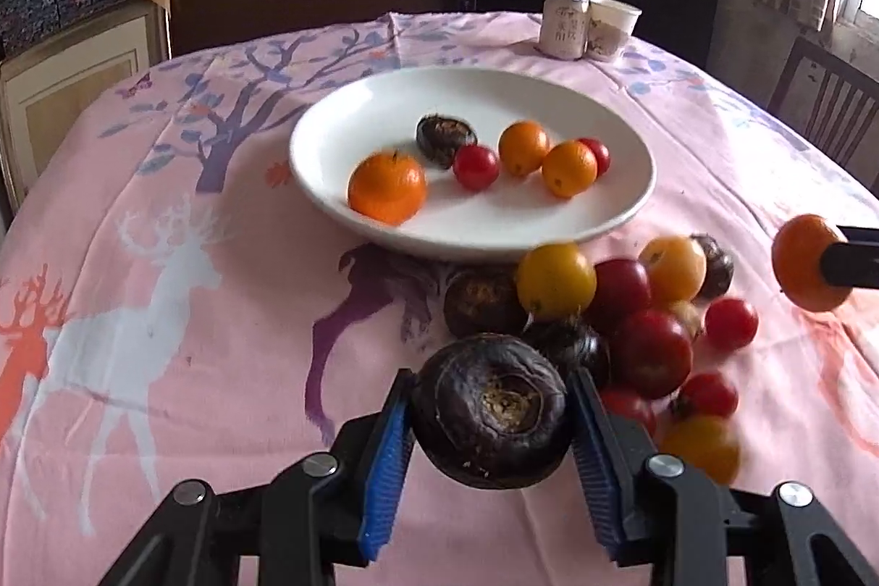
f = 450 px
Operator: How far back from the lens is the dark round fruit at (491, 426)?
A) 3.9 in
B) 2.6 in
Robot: A)
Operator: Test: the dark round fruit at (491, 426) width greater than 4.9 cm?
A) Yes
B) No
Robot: B)
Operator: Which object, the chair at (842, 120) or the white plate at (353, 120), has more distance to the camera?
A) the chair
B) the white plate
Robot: A)
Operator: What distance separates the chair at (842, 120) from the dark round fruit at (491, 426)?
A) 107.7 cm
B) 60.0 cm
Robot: A)
